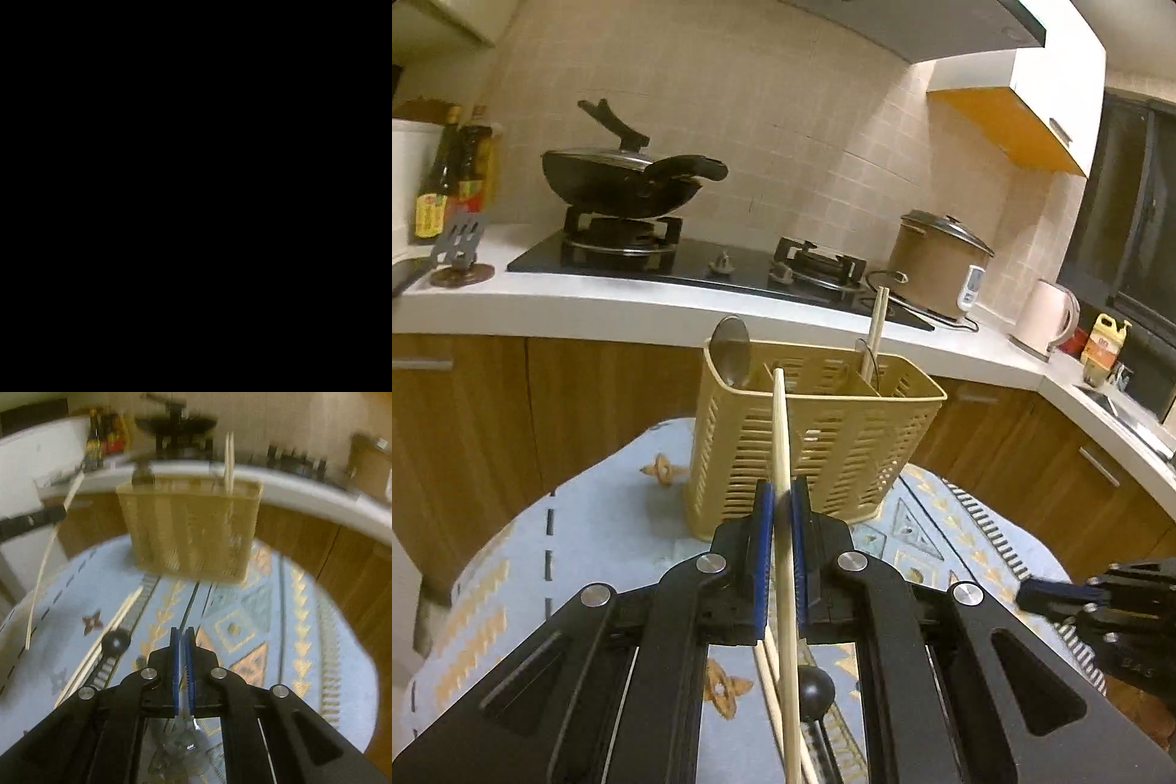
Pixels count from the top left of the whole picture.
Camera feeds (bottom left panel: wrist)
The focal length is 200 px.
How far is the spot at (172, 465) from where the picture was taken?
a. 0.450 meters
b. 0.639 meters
a.
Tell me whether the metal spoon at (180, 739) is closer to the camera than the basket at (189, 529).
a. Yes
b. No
a.
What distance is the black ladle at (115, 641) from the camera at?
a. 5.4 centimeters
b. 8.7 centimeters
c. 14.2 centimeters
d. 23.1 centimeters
d.
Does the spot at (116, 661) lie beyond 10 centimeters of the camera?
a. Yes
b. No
a.
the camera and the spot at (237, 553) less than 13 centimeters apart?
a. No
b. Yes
a.
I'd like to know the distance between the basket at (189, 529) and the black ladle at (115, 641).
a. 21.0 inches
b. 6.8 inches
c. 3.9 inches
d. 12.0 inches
b.
